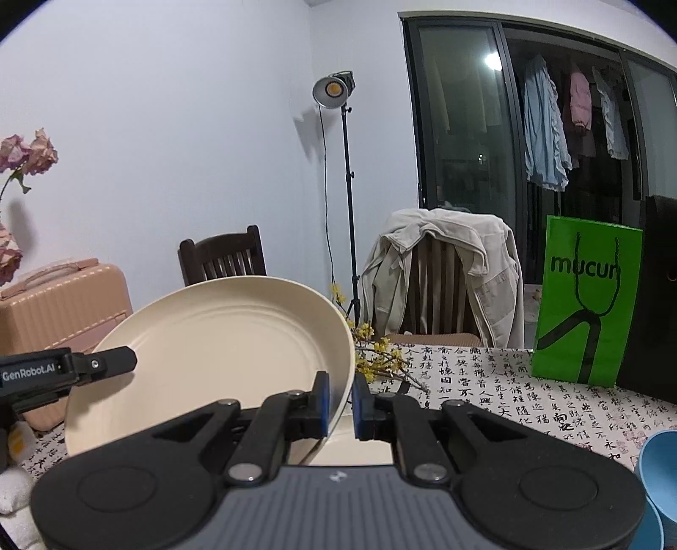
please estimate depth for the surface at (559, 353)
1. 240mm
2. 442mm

2.

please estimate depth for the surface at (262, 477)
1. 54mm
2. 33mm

1.

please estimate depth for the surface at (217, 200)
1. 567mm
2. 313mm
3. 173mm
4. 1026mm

4.

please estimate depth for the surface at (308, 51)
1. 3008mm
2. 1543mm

2.

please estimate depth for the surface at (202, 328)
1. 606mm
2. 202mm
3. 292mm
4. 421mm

2.

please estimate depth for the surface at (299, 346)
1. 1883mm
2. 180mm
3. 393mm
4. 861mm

2.

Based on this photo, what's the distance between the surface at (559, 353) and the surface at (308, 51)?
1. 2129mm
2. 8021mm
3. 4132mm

1.

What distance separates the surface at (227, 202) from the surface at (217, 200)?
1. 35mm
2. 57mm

2.

